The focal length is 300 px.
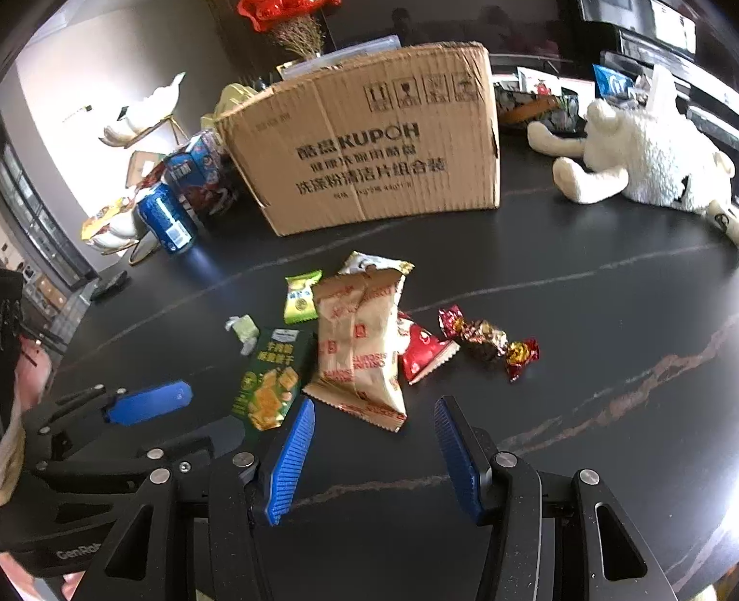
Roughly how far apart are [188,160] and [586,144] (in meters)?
0.54

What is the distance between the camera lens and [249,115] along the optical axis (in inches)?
7.83

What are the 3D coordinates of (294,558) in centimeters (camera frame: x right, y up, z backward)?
(-4.3, -14.1, -11.4)

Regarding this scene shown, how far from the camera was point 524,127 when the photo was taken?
333 millimetres

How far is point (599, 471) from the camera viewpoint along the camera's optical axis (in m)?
0.10

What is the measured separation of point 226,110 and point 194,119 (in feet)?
9.04

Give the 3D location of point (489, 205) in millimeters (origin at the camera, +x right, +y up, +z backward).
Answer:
(110, 89, -249)

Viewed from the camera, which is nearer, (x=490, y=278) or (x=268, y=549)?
(x=268, y=549)

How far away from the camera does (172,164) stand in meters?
0.34

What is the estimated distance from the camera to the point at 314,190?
10.27 inches

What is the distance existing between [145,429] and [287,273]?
0.672 feet

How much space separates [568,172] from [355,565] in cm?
33.9

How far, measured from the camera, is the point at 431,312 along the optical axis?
19.8 centimetres

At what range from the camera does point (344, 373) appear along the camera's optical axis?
0.487 feet

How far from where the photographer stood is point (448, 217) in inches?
10.22

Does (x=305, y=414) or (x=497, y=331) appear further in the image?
(x=497, y=331)

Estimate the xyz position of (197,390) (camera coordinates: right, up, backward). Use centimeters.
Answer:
(-14.4, -7.2, -21.0)

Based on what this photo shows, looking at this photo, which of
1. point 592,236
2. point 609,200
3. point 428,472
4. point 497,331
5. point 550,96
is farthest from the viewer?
point 550,96

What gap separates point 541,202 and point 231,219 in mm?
403

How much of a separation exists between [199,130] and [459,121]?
10.315 feet

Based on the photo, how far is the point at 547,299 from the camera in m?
0.18

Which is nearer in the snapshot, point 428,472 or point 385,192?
point 428,472

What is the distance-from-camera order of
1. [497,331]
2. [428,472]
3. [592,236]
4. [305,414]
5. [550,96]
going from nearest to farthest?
[305,414] → [428,472] → [497,331] → [592,236] → [550,96]
